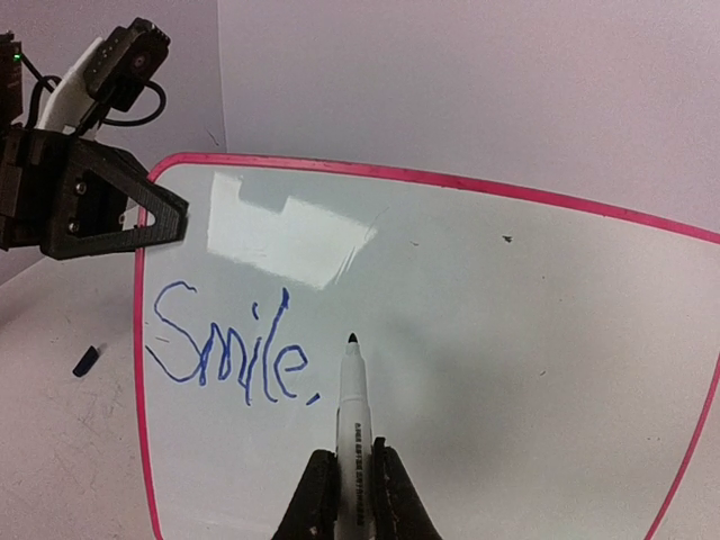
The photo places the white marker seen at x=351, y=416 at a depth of 10.4 cm.
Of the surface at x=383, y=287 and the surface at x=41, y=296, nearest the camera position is the surface at x=383, y=287.
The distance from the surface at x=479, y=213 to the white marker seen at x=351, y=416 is 10.7 cm.
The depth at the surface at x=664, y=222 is 15.3 cm.
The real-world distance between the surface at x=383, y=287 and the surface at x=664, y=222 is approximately 15.1 cm.
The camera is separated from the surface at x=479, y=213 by 16.5 cm.
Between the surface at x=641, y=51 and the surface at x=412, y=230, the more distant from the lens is the surface at x=641, y=51.
